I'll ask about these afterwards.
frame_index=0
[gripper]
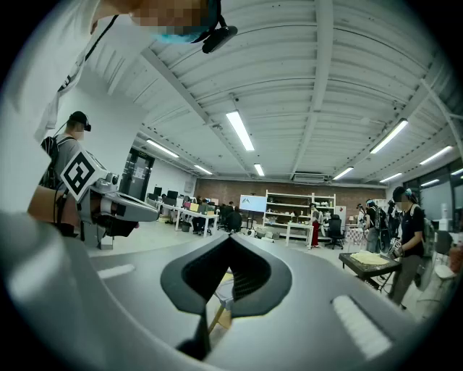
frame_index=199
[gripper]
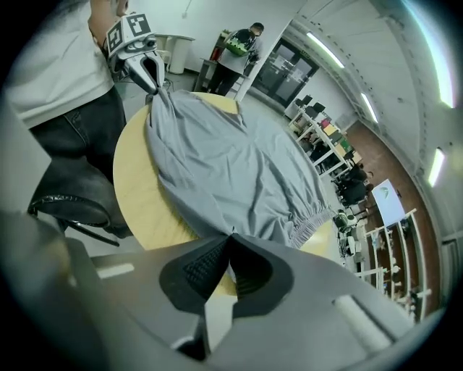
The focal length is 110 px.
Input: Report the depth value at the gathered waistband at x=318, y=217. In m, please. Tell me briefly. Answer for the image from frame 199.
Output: Estimated at 0.21 meters.
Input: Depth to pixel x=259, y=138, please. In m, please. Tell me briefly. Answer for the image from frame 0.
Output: Around 2.64 meters.
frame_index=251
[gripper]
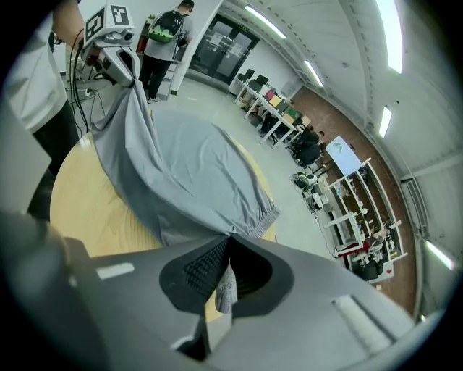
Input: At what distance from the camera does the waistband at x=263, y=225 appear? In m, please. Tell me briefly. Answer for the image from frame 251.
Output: Close to 0.26 meters.
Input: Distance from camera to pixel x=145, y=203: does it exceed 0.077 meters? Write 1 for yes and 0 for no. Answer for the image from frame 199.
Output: 1
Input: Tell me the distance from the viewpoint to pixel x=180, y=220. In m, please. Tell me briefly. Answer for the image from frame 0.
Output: Roughly 3.98 meters from the viewpoint.
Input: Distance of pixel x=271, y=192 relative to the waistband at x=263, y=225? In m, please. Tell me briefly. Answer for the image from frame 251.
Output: Just about 1.54 meters.
